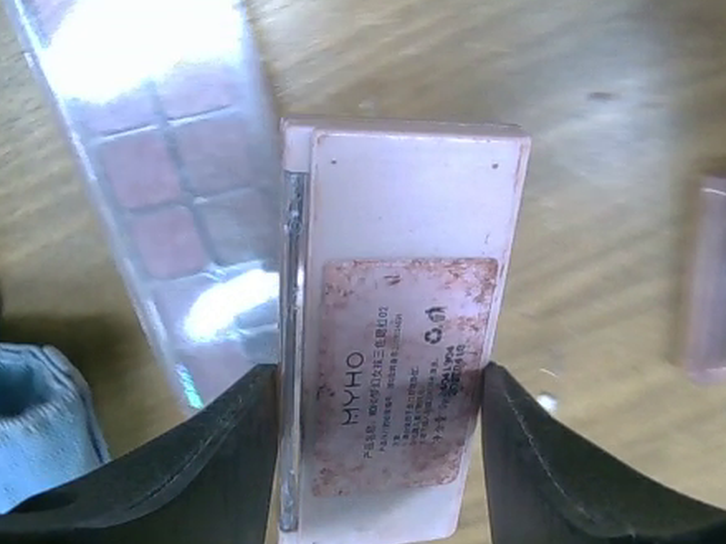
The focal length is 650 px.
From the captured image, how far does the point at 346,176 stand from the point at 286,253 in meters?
0.020

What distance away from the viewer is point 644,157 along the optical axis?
7.16 inches

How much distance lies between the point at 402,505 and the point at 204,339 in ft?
0.267

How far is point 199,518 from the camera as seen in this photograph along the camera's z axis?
0.279 feet

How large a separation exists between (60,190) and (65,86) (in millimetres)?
30

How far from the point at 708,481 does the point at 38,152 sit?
24.8cm

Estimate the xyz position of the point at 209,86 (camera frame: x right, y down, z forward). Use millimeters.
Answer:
(-39, -47, 171)

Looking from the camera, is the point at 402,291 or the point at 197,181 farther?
the point at 197,181

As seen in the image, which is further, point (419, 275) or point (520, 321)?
point (520, 321)

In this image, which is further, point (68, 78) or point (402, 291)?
point (68, 78)

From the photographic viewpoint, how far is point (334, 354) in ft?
0.430

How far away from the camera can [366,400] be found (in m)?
0.137

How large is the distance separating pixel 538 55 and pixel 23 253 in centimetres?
15.5

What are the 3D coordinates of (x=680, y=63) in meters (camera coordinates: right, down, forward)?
(0.086, -0.057, 0.172)

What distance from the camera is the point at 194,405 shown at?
0.675ft

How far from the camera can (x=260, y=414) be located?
0.388 feet

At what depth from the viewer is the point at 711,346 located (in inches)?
7.82

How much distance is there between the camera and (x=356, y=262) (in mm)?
123

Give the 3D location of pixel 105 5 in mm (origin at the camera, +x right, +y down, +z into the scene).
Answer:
(-62, -64, 163)

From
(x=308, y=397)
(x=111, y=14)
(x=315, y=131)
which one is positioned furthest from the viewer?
(x=111, y=14)

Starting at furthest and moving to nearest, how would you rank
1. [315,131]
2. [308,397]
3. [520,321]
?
1. [520,321]
2. [308,397]
3. [315,131]

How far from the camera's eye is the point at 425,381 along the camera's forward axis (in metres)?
0.138

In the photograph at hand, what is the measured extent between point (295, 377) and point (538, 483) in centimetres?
6.6
